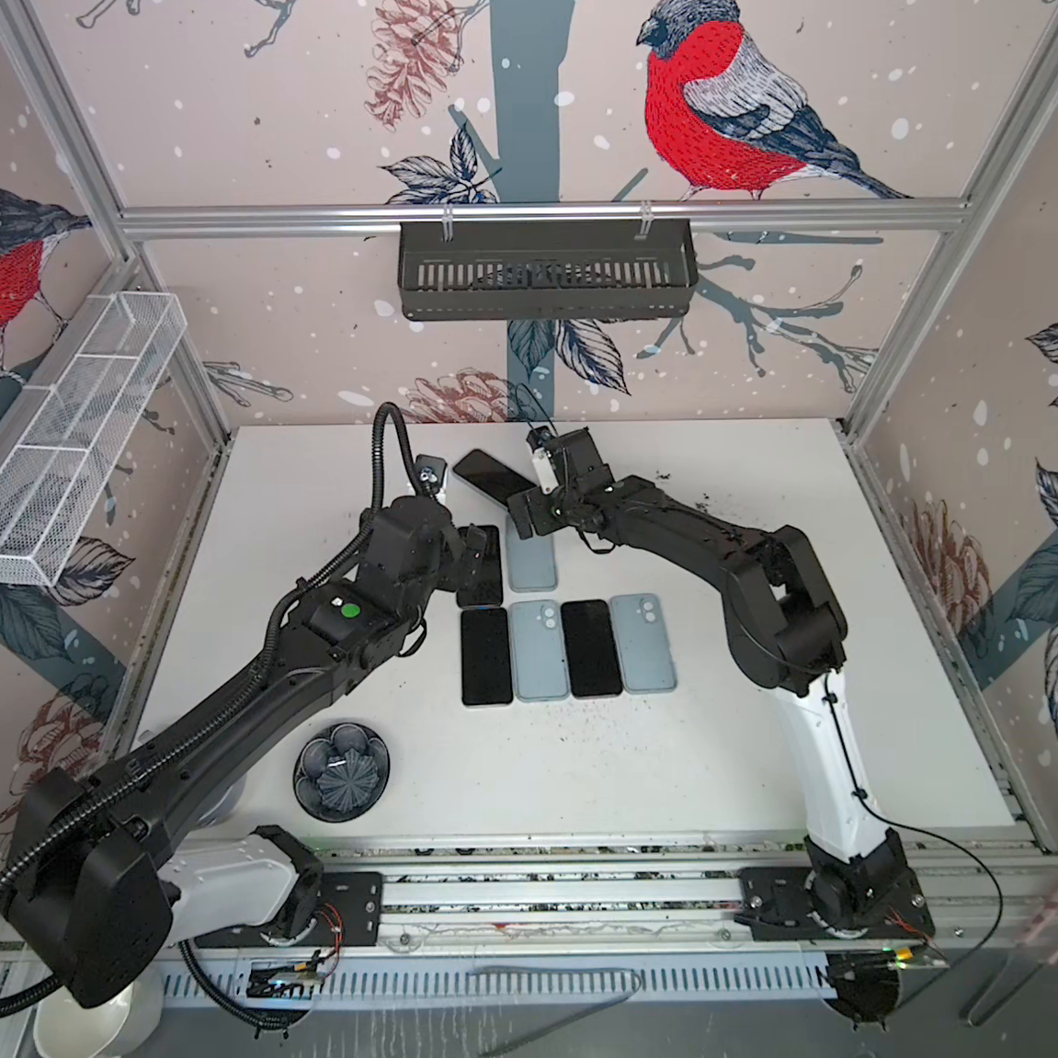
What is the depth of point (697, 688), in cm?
92.0
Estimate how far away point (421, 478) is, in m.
0.667
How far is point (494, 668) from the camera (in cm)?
93.8
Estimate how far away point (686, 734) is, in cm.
88.5
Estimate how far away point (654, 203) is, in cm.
96.5
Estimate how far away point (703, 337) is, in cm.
116.4
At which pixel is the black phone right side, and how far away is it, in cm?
(587, 632), 96.9 cm
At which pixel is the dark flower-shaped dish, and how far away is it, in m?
(340, 772), 0.837 m
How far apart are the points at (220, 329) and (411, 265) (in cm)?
38.0
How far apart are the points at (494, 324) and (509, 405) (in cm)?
18.0
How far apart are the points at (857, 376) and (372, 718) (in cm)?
101.9
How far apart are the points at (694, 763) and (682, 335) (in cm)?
69.2
